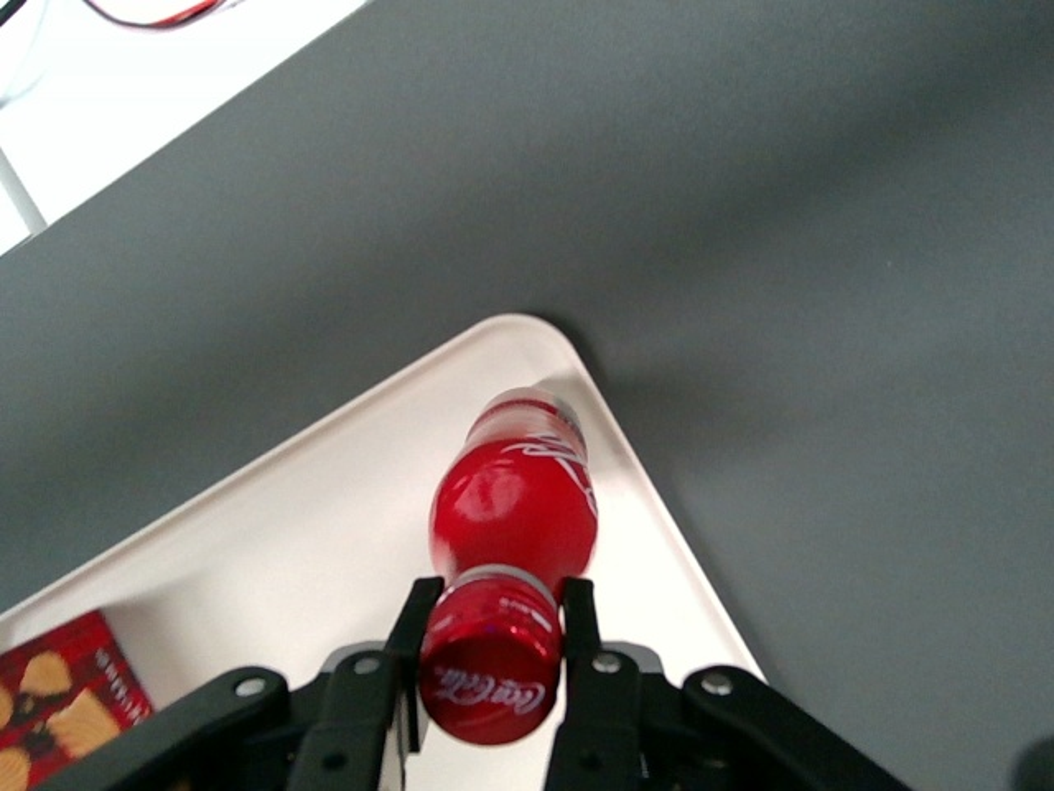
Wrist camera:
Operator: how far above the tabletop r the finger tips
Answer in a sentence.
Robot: I'd estimate 15.5 cm.
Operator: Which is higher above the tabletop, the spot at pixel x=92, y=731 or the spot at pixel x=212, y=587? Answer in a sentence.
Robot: It's the spot at pixel x=92, y=731.
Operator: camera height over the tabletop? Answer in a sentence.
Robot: The camera is at 30.6 cm.
